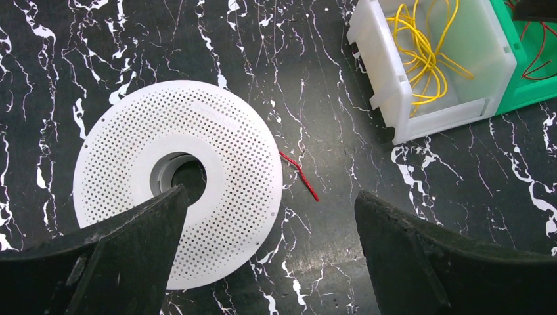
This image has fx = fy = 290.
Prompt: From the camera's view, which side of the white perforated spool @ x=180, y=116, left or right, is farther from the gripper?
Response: left

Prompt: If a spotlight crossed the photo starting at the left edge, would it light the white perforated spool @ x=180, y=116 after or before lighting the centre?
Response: before

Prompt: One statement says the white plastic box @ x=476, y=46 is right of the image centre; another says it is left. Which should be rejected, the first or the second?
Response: the second

